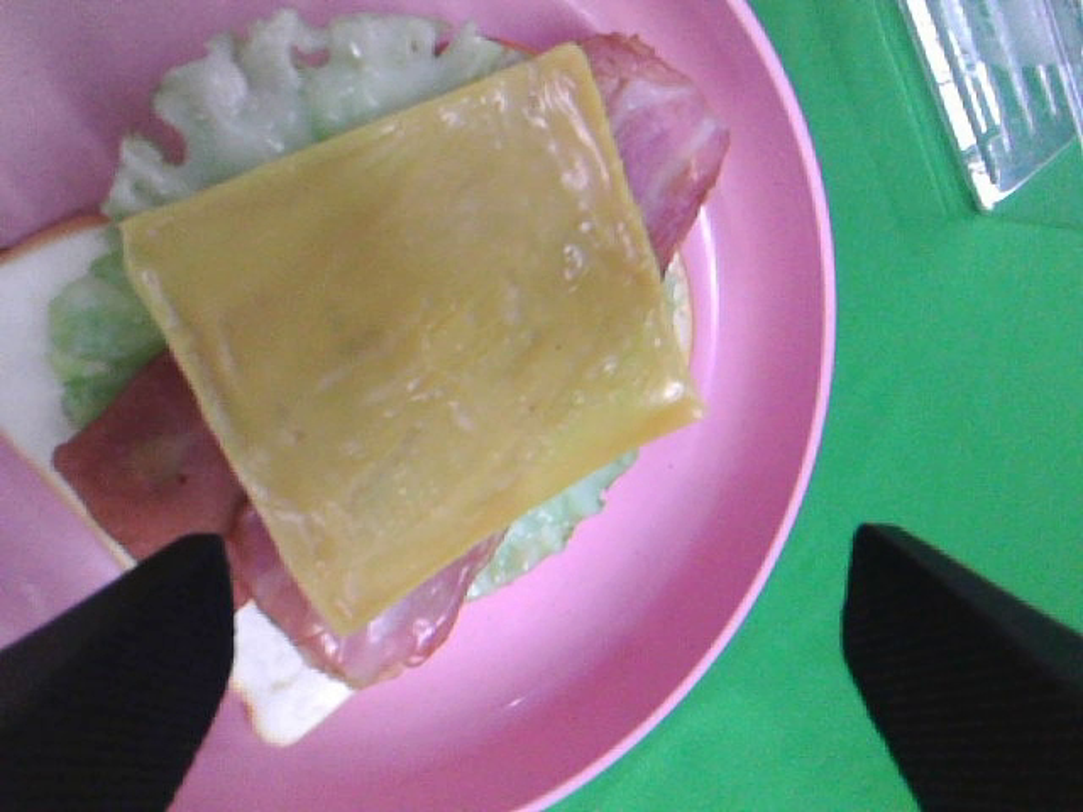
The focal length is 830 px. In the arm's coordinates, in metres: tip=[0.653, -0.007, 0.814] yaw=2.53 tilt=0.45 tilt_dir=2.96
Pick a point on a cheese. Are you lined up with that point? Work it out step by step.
Cheese: at (412, 313)
Spot straight below the gripper: (438, 490)
Gap right in the image ≈ -0.006 m
Gap up in the image ≈ 0.034 m
Image right, in the arm's axes = (cos(yaw), sin(yaw)) = (cos(2.53), sin(2.53)) = (-0.819, 0.574)
Image up, in the arm's axes = (-sin(yaw), cos(yaw)) = (-0.574, -0.819)
Move = gap right * image right + gap up * image up = -0.006 * (-0.819, 0.574) + 0.034 * (-0.574, -0.819) = (-0.015, -0.031) m
Goal = tip + move = (0.653, -0.007) + (-0.015, -0.031) = (0.638, -0.038) m
Distance to move = sqrt((-0.015)^2 + (-0.031)^2) = 0.034 m
Lined up (within 0.02 m)? 0.034 >= 0.02, so no
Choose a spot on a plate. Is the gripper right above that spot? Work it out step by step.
Plate: at (559, 669)
Spot straight below the gripper: (438, 490)
Gap right in the image ≈ 0.036 m
Gap up in the image ≈ -0.054 m
Image right, in the arm's axes = (cos(yaw), sin(yaw)) = (cos(2.53), sin(2.53)) = (-0.819, 0.574)
Image up, in the arm's axes = (-sin(yaw), cos(yaw)) = (-0.574, -0.819)
Move = gap right * image right + gap up * image up = 0.036 * (-0.819, 0.574) + (-0.054) * (-0.574, -0.819) = (0.002, 0.065) m
Goal = tip + move = (0.653, -0.007) + (0.002, 0.065) = (0.655, 0.058) m
Distance to move = sqrt(0.002^2 + 0.065^2) = 0.065 m
Lined up (within 0.02 m)? 0.065 >= 0.02, so no
